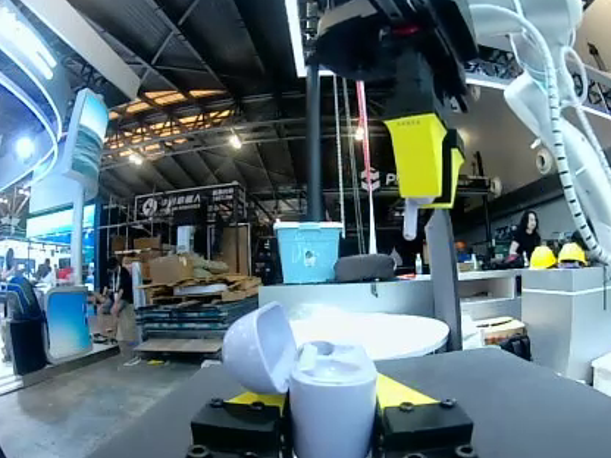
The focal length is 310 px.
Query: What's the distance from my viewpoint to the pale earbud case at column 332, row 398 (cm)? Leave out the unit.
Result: 7.6
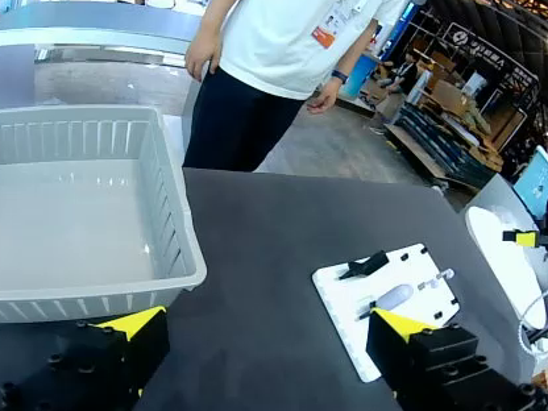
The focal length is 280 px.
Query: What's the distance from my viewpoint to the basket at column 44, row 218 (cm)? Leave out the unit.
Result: 22.3
